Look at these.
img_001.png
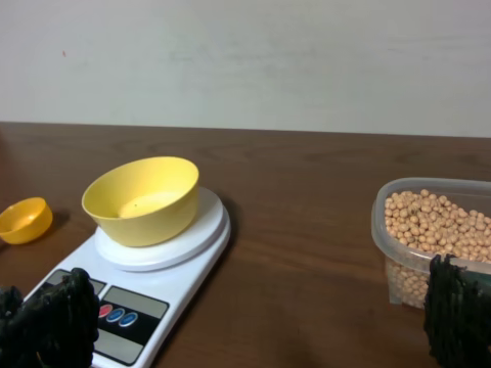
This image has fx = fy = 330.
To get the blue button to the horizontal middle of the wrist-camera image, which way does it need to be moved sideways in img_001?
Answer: right
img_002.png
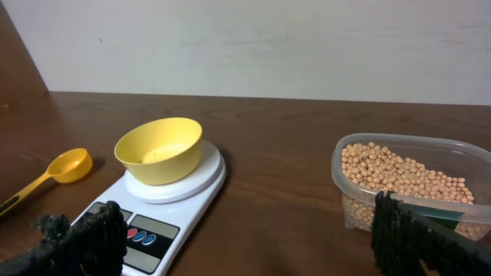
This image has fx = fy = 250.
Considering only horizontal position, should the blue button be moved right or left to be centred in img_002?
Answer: right
